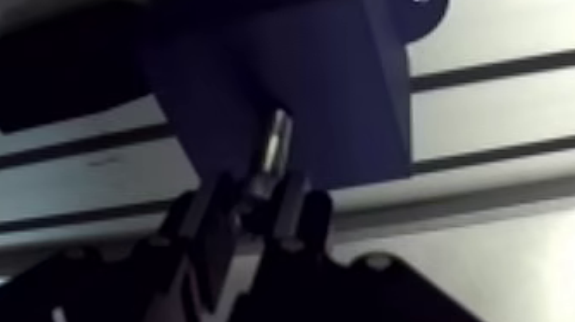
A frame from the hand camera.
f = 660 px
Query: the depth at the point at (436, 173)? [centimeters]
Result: Around 32.0 centimeters.
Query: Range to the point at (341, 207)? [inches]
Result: 13.5 inches.
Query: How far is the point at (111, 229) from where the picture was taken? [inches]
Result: I'd say 14.9 inches.
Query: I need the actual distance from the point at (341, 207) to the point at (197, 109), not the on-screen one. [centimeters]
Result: Looks like 14.8 centimeters.
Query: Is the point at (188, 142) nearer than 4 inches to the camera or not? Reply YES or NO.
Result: NO
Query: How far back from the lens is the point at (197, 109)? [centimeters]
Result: Looks like 21.4 centimeters.
